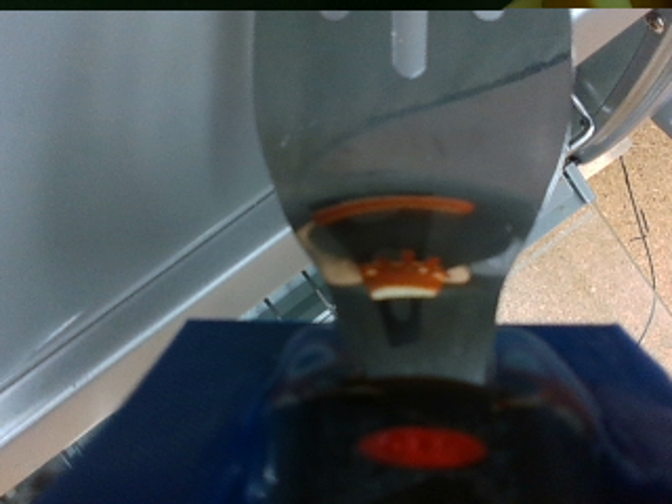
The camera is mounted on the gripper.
Prompt: For this image, determine the depth of point <131, 278>. Measure in m.
Response: Judging by eye, point <131, 278> is 0.13 metres from the camera.

Prompt: How far off is point <131, 278> from point <576, 192>, in m?
Response: The vector from point <576, 192> to point <131, 278> has a length of 0.24 metres.

Prompt: Compare the depth of point <129, 59> and point <591, 200>. Which is farther?
Response: As for point <129, 59> and point <591, 200>, the farther away is point <591, 200>.

Prompt: Is point <647, 194> less than 0.8 metres from the camera? True or false?
Response: true

Prompt: Could you estimate how far point <647, 47> is from the camera, in m?
Response: Point <647, 47> is at a depth of 0.20 metres.

Prompt: Which is the more faraway one, point <576, 192> or point <66, 28>?
Response: When point <576, 192> and point <66, 28> are compared by camera distance, the farther is point <576, 192>.

